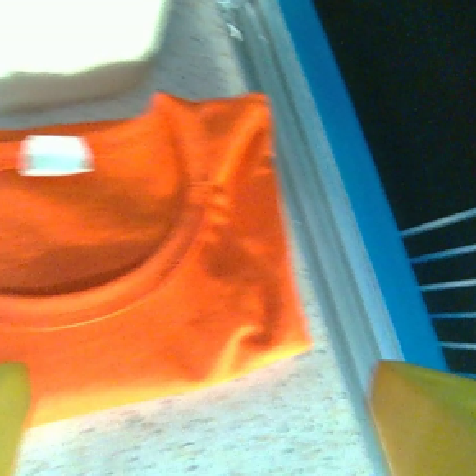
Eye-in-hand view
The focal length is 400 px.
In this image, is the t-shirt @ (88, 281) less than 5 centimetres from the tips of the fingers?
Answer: No
